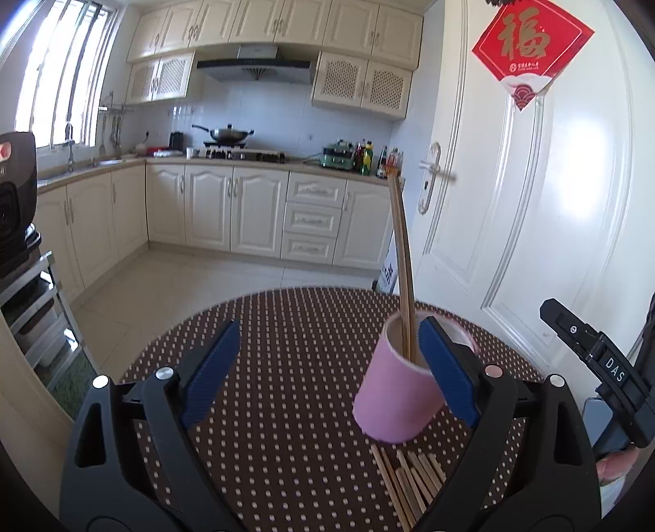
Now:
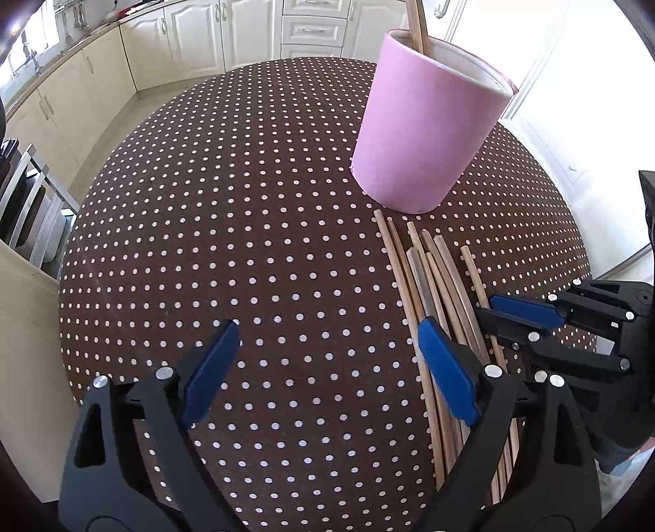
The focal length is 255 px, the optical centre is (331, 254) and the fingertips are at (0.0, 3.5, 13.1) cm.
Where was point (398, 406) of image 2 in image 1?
out of view
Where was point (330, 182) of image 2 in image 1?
[337, 425]
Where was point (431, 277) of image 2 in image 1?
[415, 486]
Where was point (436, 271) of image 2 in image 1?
[419, 480]
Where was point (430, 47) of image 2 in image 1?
[415, 342]
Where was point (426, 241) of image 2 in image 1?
[411, 459]
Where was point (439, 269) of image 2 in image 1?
[421, 478]
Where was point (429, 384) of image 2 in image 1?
out of view
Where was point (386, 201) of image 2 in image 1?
[379, 437]
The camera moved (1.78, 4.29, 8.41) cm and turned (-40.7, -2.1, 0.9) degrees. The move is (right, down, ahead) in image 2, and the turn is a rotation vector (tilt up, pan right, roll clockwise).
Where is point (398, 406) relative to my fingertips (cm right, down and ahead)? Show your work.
Same point in image 1: out of view, so can't triangulate
Depth by eye ≈ 11.8 cm
Right of the camera ≈ 3.7 cm
Down from the camera ≈ 8.3 cm
Offset = (right, down, depth) - fingertips = (3.7, 8.3, 11.8) - (0.0, 3.5, 13.1) = (3.7, 4.8, -1.3) cm
Between the fingers? no
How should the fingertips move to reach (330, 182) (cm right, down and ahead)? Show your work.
Same point in image 1: (337, 425)
Lens distortion: too large to triangulate
Depth by eye ≈ 17.6 cm
Right of the camera = (x - centre x) * depth / focal length = (330 - 331) * 17.6 / 255 = -0.1 cm
Down from the camera = (y - centre y) * depth / focal length = (182 - 254) * 17.6 / 255 = -5.0 cm
Offset = (right, down, depth) - fingertips = (-0.1, -5.0, 17.6) - (0.0, 3.5, 13.1) = (-0.1, -8.5, 4.5) cm
Between the fingers? no
